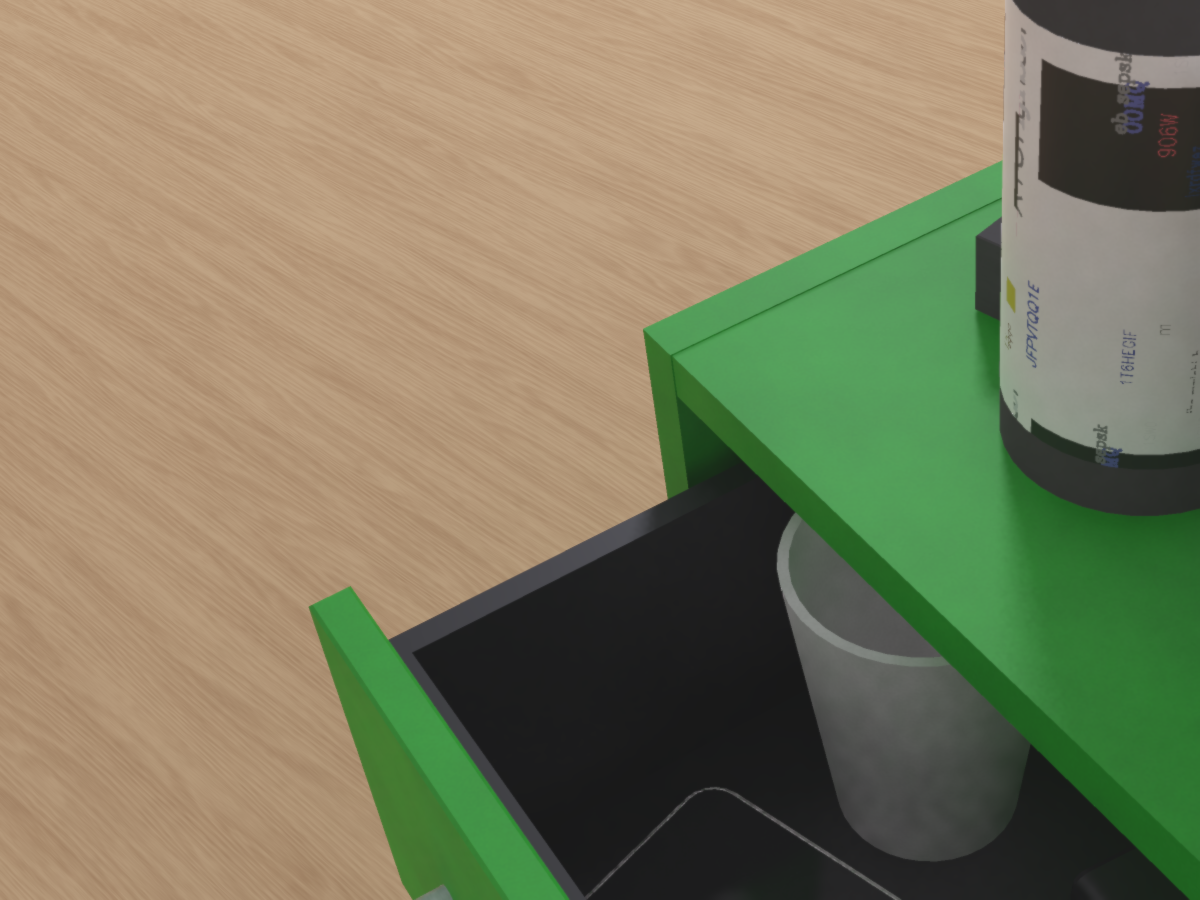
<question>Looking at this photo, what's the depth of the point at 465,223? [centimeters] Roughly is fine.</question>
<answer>109 centimetres</answer>
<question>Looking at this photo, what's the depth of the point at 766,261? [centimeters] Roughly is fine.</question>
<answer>102 centimetres</answer>
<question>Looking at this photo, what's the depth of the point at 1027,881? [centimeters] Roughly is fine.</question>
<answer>54 centimetres</answer>
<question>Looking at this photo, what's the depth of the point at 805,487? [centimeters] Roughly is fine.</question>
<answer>47 centimetres</answer>
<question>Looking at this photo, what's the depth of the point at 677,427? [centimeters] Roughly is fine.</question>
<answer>53 centimetres</answer>
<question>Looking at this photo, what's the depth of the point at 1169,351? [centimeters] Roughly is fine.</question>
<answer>41 centimetres</answer>
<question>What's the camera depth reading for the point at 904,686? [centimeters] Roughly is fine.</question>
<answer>48 centimetres</answer>
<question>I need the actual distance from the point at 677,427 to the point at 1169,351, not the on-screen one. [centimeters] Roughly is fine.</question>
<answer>16 centimetres</answer>
